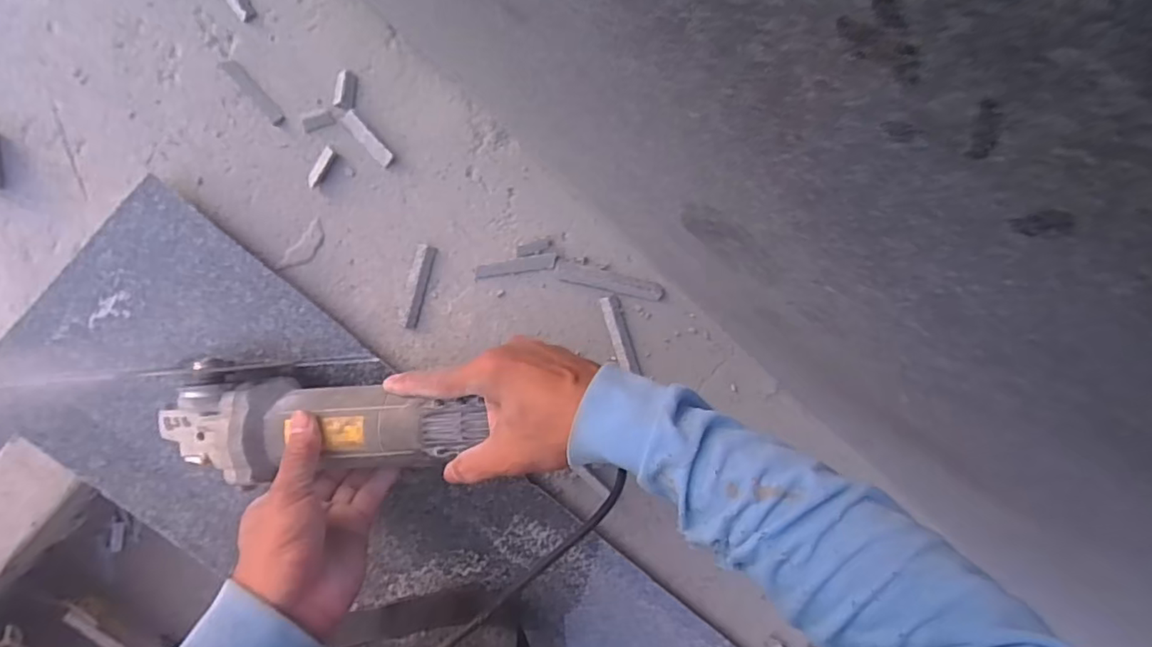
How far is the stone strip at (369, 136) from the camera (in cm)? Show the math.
Edge pixels: (345, 113), (390, 164)
Physical size ~ 5.6 cm
Size in the image = sqrt((390 - 345)**2 + (164 - 113)**2) = 68 px
Focal length ~ 560 px
Depth = focal length * physical size / size in the image = 560 * 5.6 / 68 = 46.1 cm
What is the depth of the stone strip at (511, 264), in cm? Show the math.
Edge pixels: (475, 272), (556, 259)
Physical size ~ 7.0 cm
Size in the image = sqrt((556 - 475)**2 + (272 - 259)**2) = 82 px
Depth = focal length * physical size / size in the image = 560 * 7.0 / 82 = 47.8 cm
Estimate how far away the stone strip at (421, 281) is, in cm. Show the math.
Edge pixels: (428, 244), (406, 328)
Physical size ~ 7.3 cm
Size in the image = sqrt((428 - 406)**2 + (328 - 244)**2) = 87 px
Depth = focal length * physical size / size in the image = 560 * 7.3 / 87 = 47.0 cm
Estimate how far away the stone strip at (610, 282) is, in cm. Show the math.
Edge pixels: (555, 269), (664, 294)
Physical size ~ 9.7 cm
Size in the image = sqrt((664 - 555)**2 + (294 - 269)**2) = 112 px
Depth = focal length * physical size / size in the image = 560 * 9.7 / 112 = 48.5 cm
